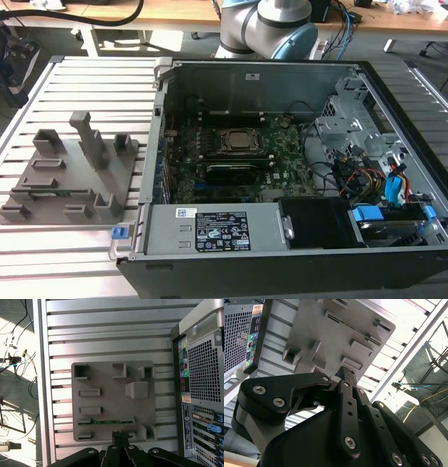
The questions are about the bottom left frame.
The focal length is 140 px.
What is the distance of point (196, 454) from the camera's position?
1.095 ft

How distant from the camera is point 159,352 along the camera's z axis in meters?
0.37

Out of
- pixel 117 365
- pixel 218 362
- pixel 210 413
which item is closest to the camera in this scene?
pixel 218 362

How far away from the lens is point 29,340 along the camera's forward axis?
1194 millimetres

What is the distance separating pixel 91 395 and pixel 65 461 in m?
0.27

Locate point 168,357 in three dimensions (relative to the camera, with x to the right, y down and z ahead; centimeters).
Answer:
(15.5, -7.5, 37.3)

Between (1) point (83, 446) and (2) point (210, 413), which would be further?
(1) point (83, 446)

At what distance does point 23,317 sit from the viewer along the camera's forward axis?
47.25 inches

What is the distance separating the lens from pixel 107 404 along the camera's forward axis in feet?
1.19

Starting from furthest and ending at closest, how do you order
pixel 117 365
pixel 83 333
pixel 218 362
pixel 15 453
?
pixel 15 453 → pixel 83 333 → pixel 117 365 → pixel 218 362

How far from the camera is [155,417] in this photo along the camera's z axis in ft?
1.22

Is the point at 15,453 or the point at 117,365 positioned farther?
the point at 15,453

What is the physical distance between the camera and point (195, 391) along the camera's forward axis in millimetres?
295

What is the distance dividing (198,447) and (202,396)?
0.13m

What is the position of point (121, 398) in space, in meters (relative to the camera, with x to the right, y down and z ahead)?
(0.027, 0.035, 0.363)

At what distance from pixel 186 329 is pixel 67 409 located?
1.107ft

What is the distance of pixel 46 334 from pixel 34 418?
1036mm

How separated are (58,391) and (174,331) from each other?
0.33m

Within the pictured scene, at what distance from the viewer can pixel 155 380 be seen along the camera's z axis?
37.3cm

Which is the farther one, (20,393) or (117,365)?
(20,393)

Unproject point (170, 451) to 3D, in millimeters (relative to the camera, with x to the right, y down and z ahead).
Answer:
(161, 179, 371)

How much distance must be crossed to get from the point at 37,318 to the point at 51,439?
0.33 m

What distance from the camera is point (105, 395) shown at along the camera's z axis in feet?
1.19
